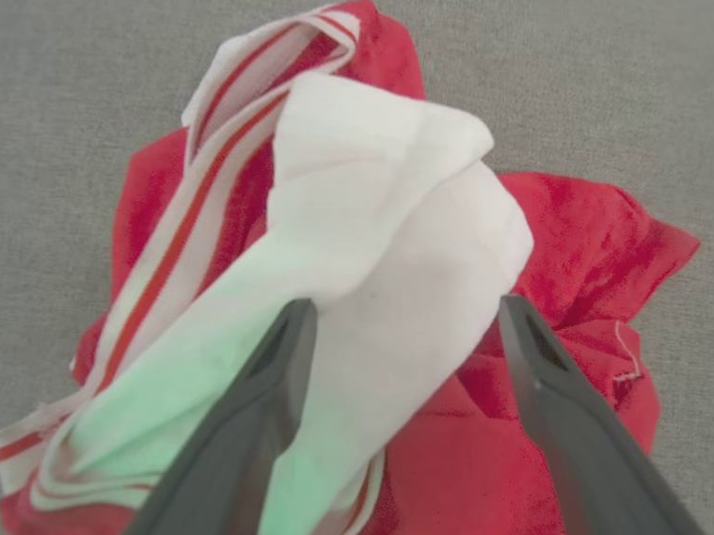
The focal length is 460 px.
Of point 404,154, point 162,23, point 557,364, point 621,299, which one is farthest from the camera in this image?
point 162,23

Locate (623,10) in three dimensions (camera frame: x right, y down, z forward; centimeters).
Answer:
(14.7, -14.3, 22.7)

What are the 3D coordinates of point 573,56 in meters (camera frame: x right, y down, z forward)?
(0.112, -0.110, 0.221)

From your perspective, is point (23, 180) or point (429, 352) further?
point (23, 180)

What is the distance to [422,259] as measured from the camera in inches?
4.94

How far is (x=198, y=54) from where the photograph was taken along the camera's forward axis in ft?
0.749

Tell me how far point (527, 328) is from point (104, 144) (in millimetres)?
212

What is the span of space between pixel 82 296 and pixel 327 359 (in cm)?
13.9

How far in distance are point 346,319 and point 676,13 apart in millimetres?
262

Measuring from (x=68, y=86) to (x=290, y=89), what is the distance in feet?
0.516

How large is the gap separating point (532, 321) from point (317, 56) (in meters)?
0.116

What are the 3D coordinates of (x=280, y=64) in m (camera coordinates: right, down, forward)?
(-0.026, -0.069, 0.156)

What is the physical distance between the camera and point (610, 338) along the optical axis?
165mm

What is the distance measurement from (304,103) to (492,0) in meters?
0.164

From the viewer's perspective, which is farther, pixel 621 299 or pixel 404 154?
pixel 621 299

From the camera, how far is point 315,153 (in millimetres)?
127

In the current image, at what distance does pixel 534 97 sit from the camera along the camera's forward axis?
216 mm

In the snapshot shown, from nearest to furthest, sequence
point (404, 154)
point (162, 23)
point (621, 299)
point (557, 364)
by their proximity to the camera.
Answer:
point (557, 364) < point (404, 154) < point (621, 299) < point (162, 23)

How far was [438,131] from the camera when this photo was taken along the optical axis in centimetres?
12.4

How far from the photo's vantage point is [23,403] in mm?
202

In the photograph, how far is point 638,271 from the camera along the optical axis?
18.0cm

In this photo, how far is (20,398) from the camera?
20.3 centimetres

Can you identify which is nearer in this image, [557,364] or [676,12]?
[557,364]
